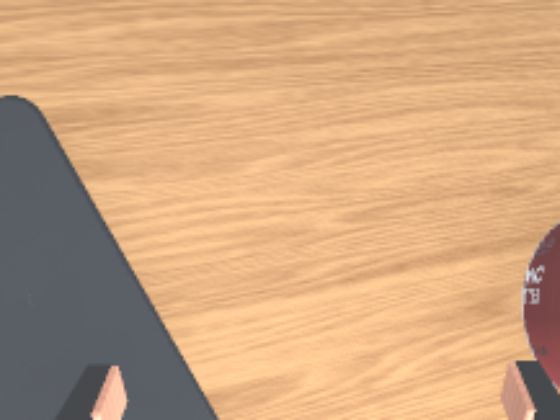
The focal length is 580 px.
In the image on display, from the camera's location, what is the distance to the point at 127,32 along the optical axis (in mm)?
210

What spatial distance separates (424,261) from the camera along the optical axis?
0.742ft

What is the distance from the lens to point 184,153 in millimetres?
209

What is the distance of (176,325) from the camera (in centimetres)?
20.0

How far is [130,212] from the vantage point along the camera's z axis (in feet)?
0.661

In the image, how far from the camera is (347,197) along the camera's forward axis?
8.73 inches

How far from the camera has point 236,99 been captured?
216 millimetres

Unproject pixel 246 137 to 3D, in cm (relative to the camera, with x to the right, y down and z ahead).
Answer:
(-1.2, -2.6, 21.5)

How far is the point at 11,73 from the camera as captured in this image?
0.199 m
